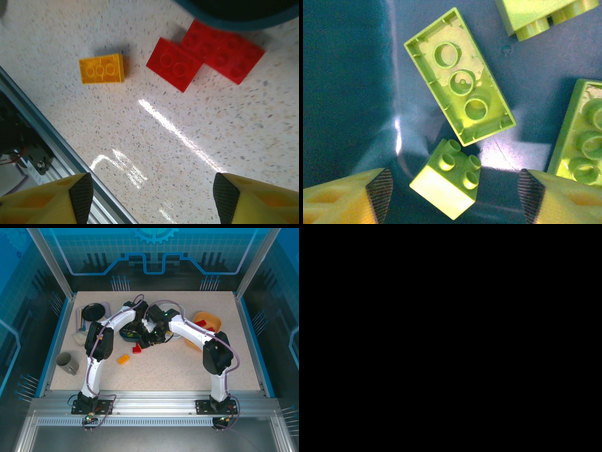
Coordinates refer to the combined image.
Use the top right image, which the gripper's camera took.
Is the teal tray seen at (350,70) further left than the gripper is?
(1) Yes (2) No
(1)
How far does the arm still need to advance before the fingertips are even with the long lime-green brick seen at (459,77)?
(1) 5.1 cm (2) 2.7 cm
(2)
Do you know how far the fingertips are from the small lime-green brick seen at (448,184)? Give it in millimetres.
4 mm.
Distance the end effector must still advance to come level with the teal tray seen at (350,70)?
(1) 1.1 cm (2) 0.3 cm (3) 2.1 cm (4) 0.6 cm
(3)
